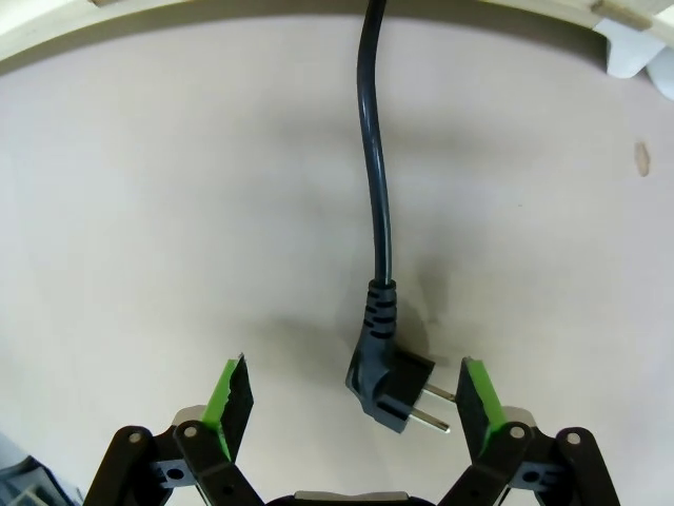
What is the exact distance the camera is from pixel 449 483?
0.630 feet

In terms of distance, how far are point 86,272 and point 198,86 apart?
137 mm

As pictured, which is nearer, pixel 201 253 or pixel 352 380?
pixel 352 380

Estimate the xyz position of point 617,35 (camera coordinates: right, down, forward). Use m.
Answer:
(0.104, -0.084, 0.095)

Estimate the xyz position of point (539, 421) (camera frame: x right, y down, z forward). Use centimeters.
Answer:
(10.9, 8.6, 17.4)

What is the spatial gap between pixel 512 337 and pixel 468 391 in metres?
0.063

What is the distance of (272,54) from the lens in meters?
0.159

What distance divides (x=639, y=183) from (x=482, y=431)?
0.139 m

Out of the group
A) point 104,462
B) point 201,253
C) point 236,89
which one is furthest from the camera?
point 201,253

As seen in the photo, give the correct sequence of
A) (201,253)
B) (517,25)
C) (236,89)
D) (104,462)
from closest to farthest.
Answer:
(104,462) < (517,25) < (236,89) < (201,253)

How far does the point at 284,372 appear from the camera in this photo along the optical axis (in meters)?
0.194

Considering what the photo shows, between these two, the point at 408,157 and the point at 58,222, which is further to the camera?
the point at 58,222

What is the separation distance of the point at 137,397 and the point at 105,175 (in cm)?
14.6

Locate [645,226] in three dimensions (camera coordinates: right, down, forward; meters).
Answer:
(0.149, -0.017, 0.142)

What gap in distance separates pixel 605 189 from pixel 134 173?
24.0cm

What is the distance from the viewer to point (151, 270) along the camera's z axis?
0.197 metres

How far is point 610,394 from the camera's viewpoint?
16.3cm

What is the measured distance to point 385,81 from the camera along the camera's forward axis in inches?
6.01

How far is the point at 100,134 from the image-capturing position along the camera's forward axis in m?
0.186

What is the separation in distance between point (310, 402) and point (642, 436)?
210 mm

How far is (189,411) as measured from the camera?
10.6cm

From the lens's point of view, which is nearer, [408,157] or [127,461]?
[127,461]

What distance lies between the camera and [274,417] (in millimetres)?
202
